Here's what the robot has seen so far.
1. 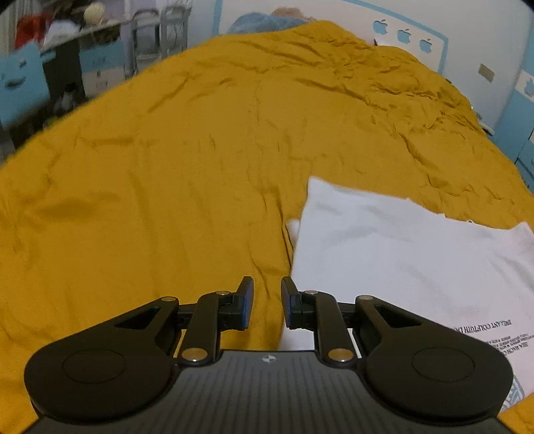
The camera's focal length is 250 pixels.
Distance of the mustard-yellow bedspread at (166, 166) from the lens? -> approx. 32.3 cm
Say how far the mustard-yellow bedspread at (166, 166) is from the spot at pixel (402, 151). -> approx. 46.1 cm
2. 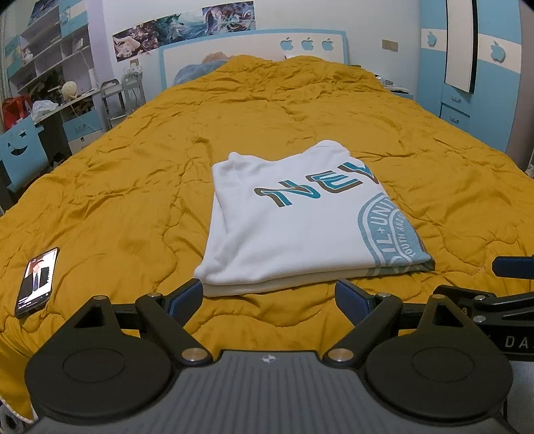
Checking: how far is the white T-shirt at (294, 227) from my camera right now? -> approx. 26.3 cm
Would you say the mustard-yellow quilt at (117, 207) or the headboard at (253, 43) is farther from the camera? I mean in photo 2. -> the headboard
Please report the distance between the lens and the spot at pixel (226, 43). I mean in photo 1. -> approx. 75.8 cm
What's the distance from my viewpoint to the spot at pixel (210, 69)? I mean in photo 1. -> approx. 63.8 cm
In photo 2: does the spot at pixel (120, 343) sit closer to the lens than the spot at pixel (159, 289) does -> yes
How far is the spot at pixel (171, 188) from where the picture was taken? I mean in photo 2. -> approx. 44.0 cm
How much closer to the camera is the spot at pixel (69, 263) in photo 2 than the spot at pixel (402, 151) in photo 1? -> 19.9 cm
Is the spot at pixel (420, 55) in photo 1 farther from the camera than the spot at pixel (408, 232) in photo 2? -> yes
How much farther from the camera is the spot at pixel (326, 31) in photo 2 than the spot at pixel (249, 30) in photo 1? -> 65.4 cm
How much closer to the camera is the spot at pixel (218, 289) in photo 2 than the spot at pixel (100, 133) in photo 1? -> 14.6 cm
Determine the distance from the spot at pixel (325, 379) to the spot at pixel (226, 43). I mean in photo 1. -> approx. 101.5 cm
